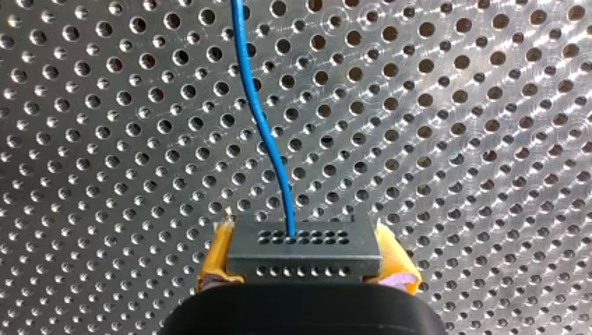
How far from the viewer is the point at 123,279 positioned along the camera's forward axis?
0.317 m

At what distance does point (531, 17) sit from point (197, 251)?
0.840 ft

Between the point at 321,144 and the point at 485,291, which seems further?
the point at 485,291

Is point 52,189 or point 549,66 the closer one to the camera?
point 549,66

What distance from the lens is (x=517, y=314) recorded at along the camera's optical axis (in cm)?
32.0

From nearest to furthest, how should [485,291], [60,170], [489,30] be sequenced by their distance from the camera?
[489,30] < [60,170] < [485,291]

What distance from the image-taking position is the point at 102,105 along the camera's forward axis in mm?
259

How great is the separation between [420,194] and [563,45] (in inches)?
4.60

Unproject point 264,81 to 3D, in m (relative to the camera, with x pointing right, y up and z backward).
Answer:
(-0.020, 0.058, -0.249)

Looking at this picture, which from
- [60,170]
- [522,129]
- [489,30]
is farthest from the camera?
[60,170]

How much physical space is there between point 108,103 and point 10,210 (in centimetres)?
11.4

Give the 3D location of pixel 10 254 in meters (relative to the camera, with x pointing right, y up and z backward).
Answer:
(-0.212, -0.056, -0.311)

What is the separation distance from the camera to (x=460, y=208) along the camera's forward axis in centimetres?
28.1

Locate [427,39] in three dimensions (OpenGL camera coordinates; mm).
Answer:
(73, 78, -237)

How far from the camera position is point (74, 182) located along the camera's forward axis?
0.284 m

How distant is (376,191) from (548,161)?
0.108 meters

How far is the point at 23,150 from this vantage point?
274 millimetres

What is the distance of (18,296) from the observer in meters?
0.328

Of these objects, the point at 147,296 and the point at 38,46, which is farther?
the point at 147,296

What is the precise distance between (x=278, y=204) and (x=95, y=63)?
0.464 feet

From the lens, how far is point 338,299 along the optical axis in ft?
0.249

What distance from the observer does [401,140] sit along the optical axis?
0.262 metres

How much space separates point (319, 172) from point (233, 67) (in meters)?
0.084
